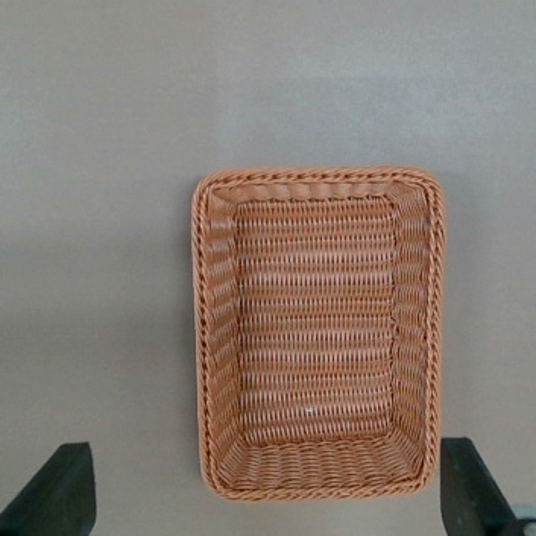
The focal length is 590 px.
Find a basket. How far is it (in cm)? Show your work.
Position in the image: (319, 260)
Edge pixels: (317, 170), (322, 497)
Apparent size = sqrt((322 - 317)^2 + (497 - 170)^2) = 327 px
Actual size: about 33.6 cm
Depth = focal length * actual size / apparent size = 590 * 33.6 / 327 = 60.6 cm
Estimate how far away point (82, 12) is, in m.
0.588
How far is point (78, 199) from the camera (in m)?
0.613
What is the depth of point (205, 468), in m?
0.601
